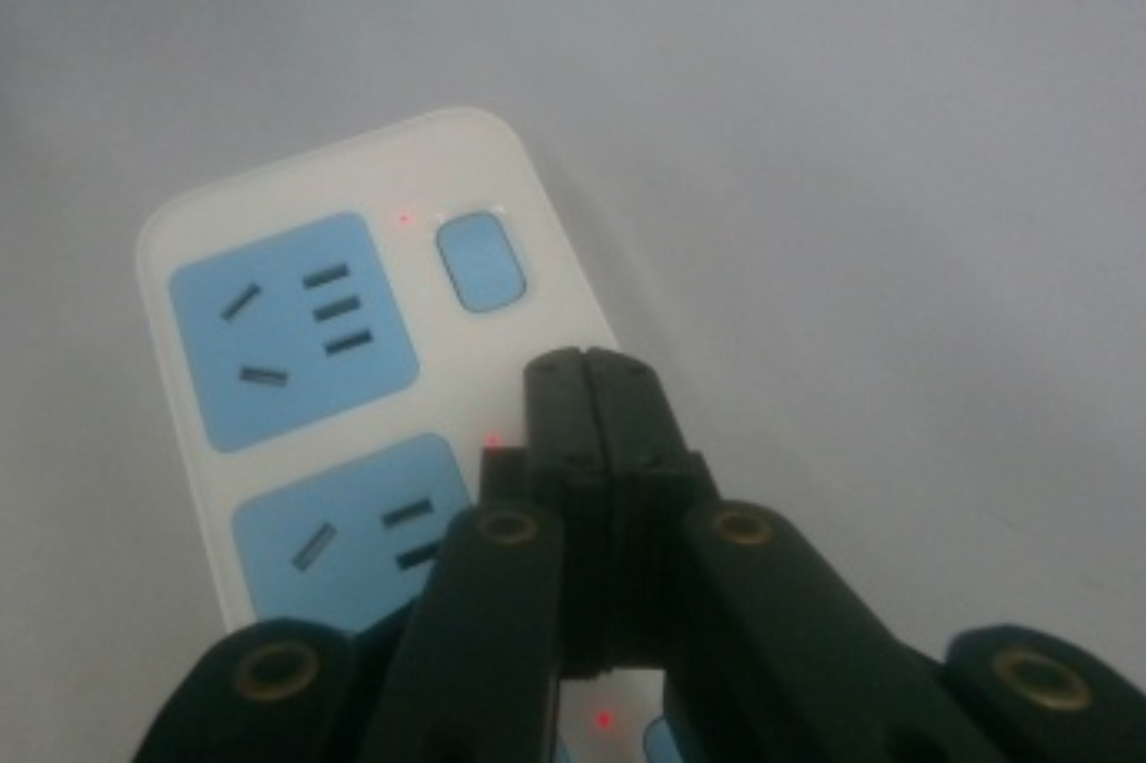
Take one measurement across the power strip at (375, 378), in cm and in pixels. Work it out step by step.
Real size ≈ 6.9 cm
Opposite edges: (182, 441), (597, 306)
Size in the image = sqrt((597 - 182)^2 + (441 - 306)^2) = 436 px
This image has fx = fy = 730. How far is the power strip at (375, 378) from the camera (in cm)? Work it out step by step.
Depth = focal length * real size / size in the image = 730 * 6.9 / 436 = 11.6 cm
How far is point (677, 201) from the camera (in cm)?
16.1
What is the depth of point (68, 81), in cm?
16.9
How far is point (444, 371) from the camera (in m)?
0.116
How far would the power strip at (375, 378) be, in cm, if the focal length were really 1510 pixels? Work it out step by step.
Depth = focal length * real size / size in the image = 1510 * 6.9 / 436 = 23.9 cm
